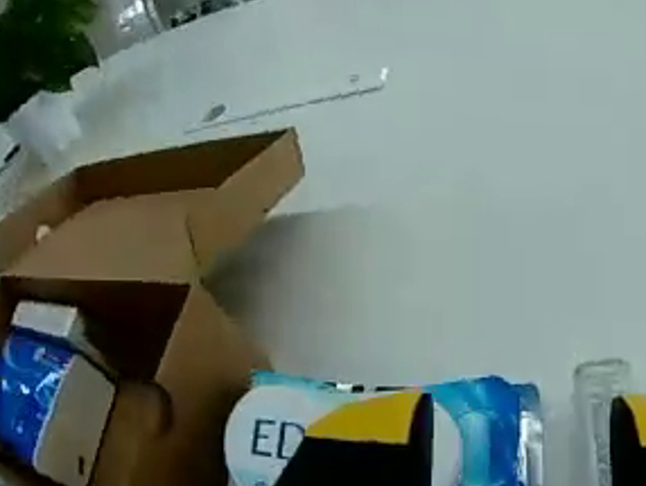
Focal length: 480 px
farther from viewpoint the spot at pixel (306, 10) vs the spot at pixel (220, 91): the spot at pixel (306, 10)
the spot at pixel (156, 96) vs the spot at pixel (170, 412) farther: the spot at pixel (156, 96)
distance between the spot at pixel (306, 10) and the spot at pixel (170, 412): 82.8 cm
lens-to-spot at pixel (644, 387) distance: 20.5 cm
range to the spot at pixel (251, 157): 39.2 cm
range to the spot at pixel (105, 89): 103.7 cm
